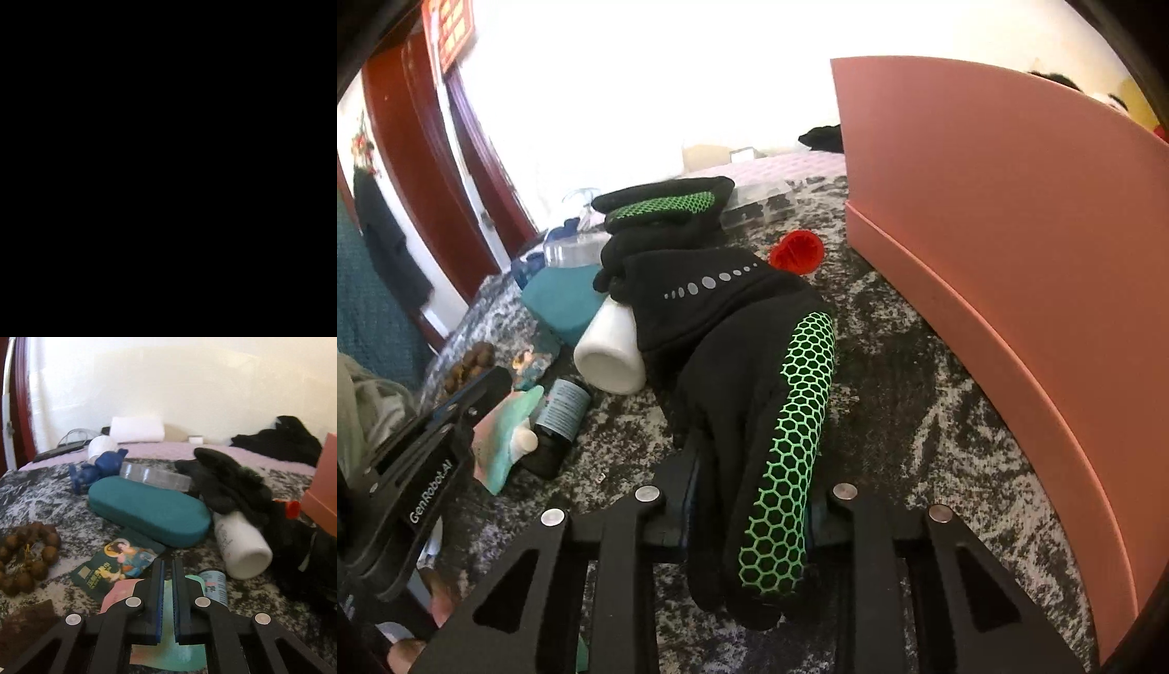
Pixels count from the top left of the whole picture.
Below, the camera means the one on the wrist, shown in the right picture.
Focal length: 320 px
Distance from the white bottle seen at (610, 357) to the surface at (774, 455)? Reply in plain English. Measured in 3D, the distance from the surface at (774, 455) to the white bottle seen at (610, 357) is 10.4 cm.
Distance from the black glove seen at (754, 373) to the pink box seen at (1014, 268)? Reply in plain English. Measured in 3D, the distance from the pink box seen at (1014, 268) to the black glove seen at (754, 373) is 10.2 cm.
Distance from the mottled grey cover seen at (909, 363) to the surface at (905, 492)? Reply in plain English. Measured in 3D, the distance from the surface at (905, 492) to the mottled grey cover seen at (909, 363) is 6.5 cm.
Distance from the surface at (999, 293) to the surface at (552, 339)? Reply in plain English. Measured in 3D, the distance from the surface at (552, 339) to the surface at (999, 293) is 29.6 cm.
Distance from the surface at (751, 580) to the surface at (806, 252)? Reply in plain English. Measured in 3D, the distance from the surface at (806, 252) to the surface at (751, 580) is 16.3 cm.
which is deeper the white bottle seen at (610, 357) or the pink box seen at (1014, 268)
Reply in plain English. Ranking the white bottle seen at (610, 357) and the pink box seen at (1014, 268) by depth, the farther comes out as the white bottle.
